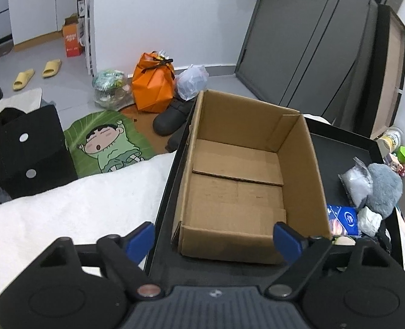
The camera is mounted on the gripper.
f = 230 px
dist the point at (84, 229) to the cardboard box near (238, 193) (centimeters)? A rough figure will do. Digits only. Answer: 21
how far the point at (156, 110) from the point at (268, 191)
In centimeters, please. A rough figure will do. Digits only. Answer: 85
Between the point at (74, 190) and the point at (92, 24), how far is it (centimeters)? A rough figure will do. Digits only. Answer: 94
So how far away from us is the cardboard box near (238, 193) in this picture (centimeters)? A rough figure will do. Digits only. Answer: 31
I'd like to know which is nearer the camera: the point at (335, 104) or the point at (268, 191). Answer: point at (268, 191)
Estimate the camera's range to the point at (92, 24). In centimeters, please. A rough figure will do. Digits only. Answer: 81
Tell me whether the point at (156, 110) is closer to the camera than the point at (74, 190). Answer: no
I need to know: is the point at (30, 203) over 40 cm from the camera? Answer: no
